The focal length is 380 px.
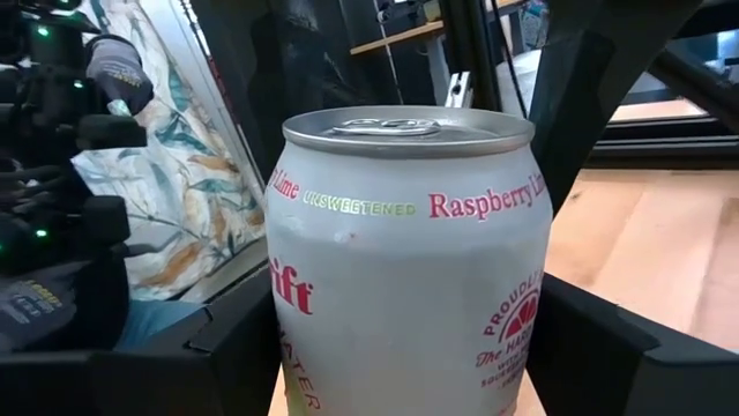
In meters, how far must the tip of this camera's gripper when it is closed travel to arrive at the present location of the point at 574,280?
0.167

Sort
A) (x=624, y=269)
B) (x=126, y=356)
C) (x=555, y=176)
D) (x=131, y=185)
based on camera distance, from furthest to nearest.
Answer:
(x=131, y=185) > (x=624, y=269) > (x=555, y=176) > (x=126, y=356)

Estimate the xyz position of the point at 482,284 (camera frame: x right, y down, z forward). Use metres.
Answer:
(0.020, 0.013, 0.066)

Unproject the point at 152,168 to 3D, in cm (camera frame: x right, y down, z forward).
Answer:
(-95.4, -19.0, 166.2)

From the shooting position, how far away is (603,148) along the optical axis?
0.336 m

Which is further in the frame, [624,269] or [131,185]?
[131,185]

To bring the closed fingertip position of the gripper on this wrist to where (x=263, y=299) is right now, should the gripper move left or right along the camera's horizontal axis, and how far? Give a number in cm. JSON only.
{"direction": "left", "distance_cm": 3.3}

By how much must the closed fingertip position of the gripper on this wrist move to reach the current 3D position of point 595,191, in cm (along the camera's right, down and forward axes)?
(17.9, -3.5, 19.9)

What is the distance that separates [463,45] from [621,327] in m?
0.362

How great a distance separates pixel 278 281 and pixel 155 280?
1.835 m

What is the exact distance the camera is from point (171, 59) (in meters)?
1.752

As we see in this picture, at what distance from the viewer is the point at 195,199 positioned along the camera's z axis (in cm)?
180.7

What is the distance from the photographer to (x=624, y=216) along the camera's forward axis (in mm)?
267

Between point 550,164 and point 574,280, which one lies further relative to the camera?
point 574,280

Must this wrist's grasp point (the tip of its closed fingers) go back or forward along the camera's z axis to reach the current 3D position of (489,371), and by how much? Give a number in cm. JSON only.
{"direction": "back", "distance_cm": 3.4}

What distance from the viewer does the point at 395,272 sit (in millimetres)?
64

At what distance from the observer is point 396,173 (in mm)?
64

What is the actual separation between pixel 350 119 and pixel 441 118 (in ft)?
0.077

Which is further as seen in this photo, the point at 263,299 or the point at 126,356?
the point at 263,299

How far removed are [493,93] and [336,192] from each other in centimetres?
36.1

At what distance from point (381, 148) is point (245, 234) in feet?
6.680

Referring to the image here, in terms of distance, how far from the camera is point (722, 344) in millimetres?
164

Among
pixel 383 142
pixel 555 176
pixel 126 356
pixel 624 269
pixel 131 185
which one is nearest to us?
pixel 126 356

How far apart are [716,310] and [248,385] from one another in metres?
0.220

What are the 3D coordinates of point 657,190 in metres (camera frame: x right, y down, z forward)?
(0.222, -0.016, 0.282)

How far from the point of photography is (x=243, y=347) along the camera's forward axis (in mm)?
71

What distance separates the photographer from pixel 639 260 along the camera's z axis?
22.4 centimetres
